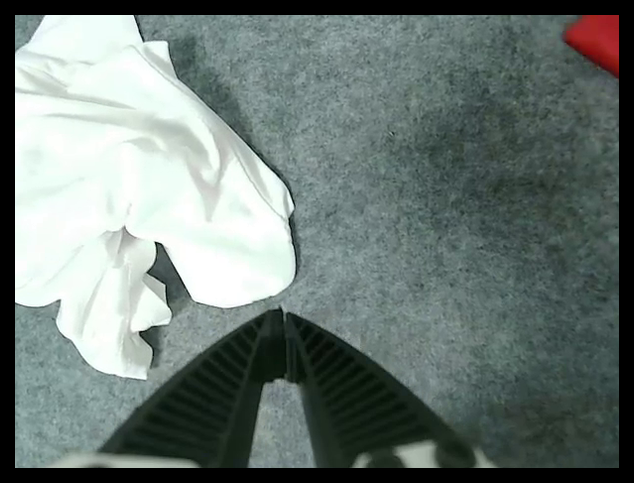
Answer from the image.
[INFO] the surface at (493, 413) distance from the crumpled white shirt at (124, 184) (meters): 0.23
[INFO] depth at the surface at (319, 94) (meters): 0.26
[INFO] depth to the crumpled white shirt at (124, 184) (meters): 0.22
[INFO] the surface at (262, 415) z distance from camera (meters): 0.27
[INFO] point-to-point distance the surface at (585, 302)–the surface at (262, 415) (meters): 0.19
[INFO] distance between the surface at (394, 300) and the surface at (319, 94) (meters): 0.13
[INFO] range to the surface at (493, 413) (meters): 0.24
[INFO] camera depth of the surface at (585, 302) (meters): 0.24
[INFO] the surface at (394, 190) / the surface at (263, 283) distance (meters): 0.09
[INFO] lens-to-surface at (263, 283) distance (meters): 0.26
